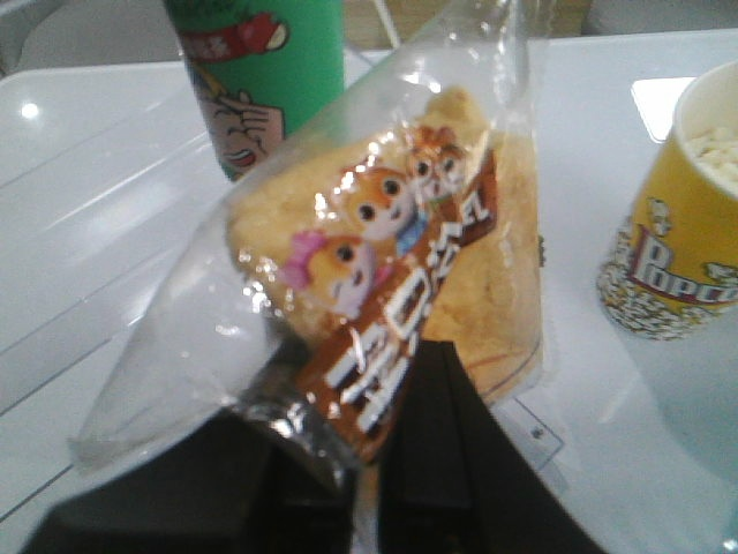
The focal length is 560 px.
the point at 278,193 camera depth:
103mm.
lens-to-point at 143,239 distance:
508mm.
the point at 240,398 observed depth:
86mm.
